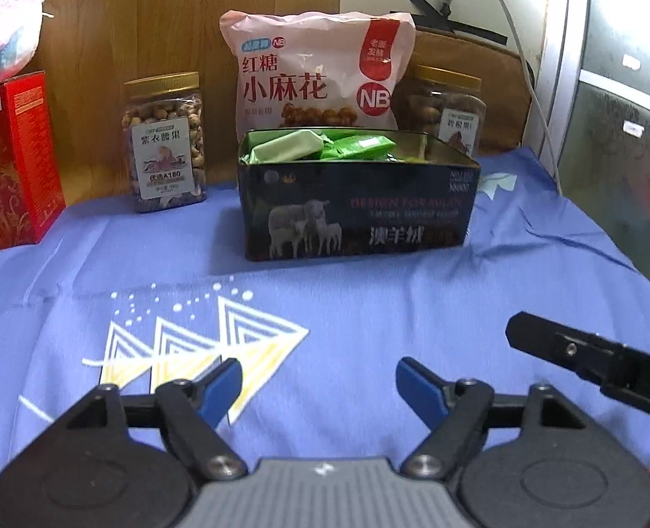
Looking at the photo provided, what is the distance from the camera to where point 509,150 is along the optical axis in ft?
1.841

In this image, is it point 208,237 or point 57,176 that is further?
point 57,176

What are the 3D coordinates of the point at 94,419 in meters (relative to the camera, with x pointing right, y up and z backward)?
(-0.065, -0.042, -0.071)

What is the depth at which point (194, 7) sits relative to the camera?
12.28 inches

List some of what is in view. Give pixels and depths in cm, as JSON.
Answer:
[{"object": "snack tin", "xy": [356, 204], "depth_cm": 26.3}]

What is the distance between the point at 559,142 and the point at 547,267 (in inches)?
14.69

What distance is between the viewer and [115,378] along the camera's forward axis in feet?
0.554

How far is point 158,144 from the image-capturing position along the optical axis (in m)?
0.320

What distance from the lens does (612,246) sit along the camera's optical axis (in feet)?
1.150

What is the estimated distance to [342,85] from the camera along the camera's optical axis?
0.358 meters

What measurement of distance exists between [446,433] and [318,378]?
12.6cm

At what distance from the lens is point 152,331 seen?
20.3 centimetres

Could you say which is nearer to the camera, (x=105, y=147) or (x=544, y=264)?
(x=544, y=264)

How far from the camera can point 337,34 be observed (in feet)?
1.100

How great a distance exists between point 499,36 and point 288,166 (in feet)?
1.656

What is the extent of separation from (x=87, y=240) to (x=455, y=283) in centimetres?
35.2

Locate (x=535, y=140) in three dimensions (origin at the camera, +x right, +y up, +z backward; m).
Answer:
(0.412, 0.249, -0.544)

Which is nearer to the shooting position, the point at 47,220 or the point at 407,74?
the point at 47,220
